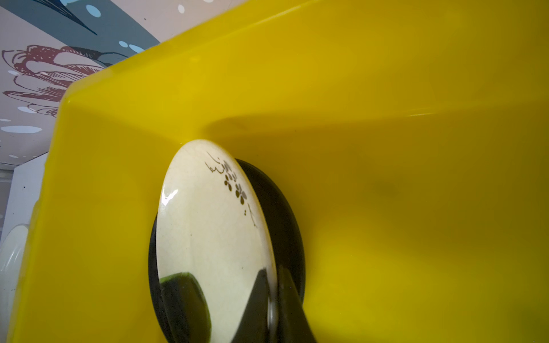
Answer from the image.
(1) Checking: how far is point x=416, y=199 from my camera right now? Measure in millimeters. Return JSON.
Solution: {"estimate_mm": 116}
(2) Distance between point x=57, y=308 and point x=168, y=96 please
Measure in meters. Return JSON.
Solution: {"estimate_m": 0.158}
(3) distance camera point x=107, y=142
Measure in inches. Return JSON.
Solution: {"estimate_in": 6.1}
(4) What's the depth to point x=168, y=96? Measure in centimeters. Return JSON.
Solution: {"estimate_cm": 12.7}
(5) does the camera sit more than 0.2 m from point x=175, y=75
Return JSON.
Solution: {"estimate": false}
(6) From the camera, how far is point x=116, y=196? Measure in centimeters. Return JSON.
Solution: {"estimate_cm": 16.4}
